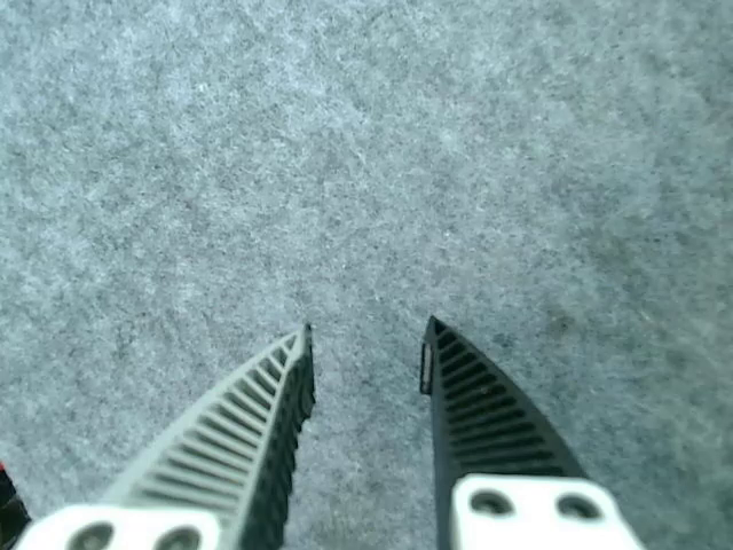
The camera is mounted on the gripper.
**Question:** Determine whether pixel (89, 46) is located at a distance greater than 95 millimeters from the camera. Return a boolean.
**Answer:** true

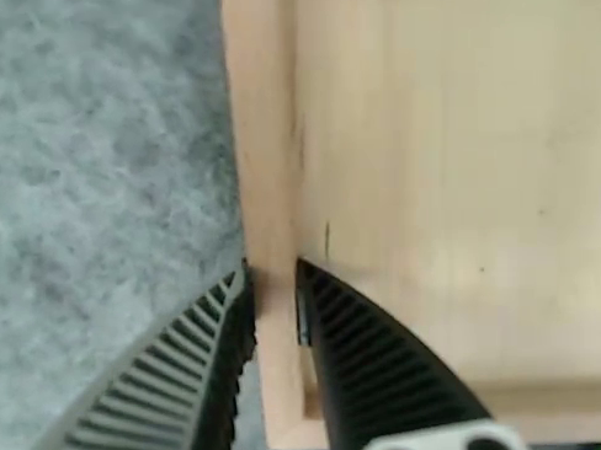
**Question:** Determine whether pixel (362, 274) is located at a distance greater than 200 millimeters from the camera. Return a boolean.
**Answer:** false

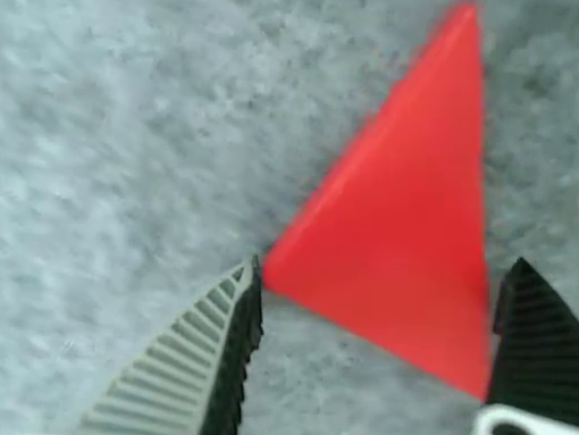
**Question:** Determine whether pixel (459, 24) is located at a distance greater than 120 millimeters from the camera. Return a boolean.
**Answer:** false

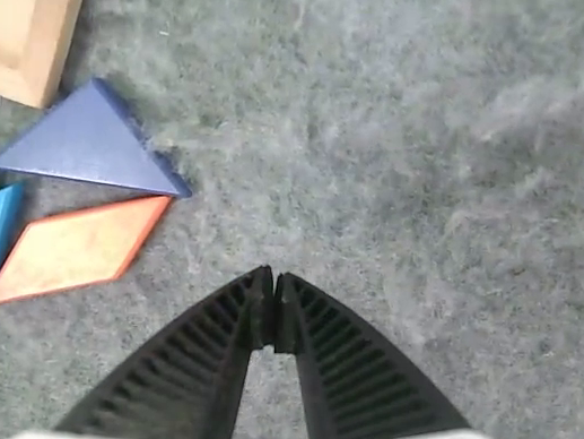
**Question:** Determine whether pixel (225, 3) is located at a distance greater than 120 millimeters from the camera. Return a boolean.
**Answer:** true

